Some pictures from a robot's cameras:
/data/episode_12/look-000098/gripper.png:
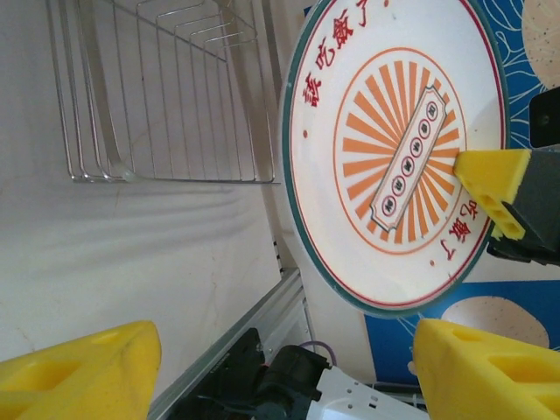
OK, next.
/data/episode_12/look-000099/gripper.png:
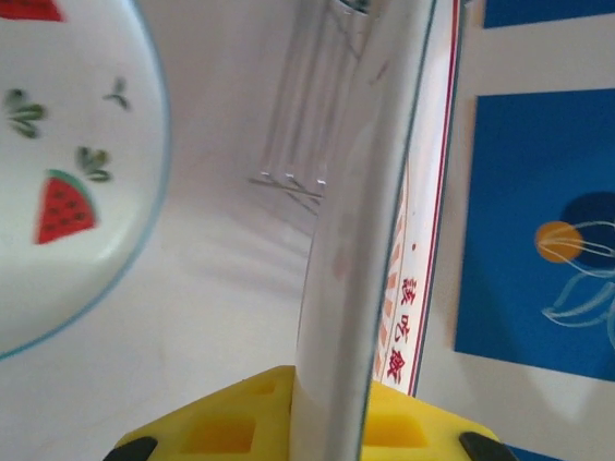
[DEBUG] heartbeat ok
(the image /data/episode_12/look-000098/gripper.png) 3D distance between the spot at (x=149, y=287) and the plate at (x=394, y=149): 13 inches
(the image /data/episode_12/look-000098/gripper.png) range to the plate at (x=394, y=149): 7 inches
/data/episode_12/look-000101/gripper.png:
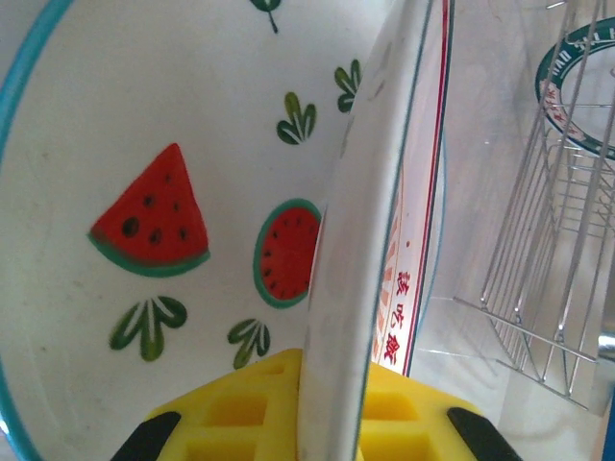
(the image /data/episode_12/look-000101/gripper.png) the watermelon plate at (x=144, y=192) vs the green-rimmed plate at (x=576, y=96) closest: the watermelon plate
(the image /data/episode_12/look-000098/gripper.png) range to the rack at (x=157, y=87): 18 inches
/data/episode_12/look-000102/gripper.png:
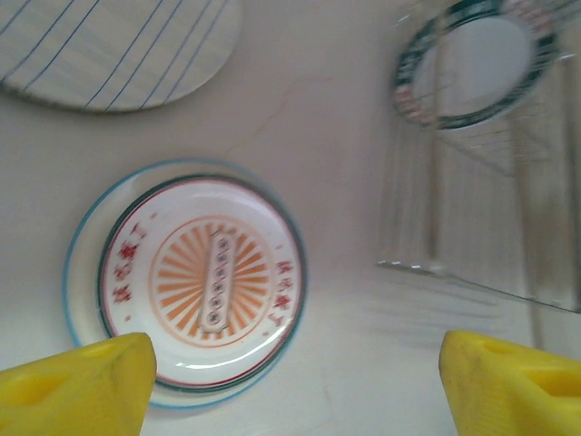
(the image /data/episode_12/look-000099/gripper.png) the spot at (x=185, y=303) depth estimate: 12 inches
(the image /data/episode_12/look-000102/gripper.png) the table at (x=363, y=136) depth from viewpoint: 18 inches
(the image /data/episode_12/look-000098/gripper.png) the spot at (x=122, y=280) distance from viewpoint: 15 inches
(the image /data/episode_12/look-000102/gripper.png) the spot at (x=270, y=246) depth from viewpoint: 14 inches
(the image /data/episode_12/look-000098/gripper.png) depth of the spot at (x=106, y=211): 14 inches
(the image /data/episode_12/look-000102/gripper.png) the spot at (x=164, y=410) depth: 11 inches
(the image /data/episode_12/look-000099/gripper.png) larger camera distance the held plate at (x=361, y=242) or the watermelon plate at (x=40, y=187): the watermelon plate
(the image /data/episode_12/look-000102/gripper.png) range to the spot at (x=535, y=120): 27 inches
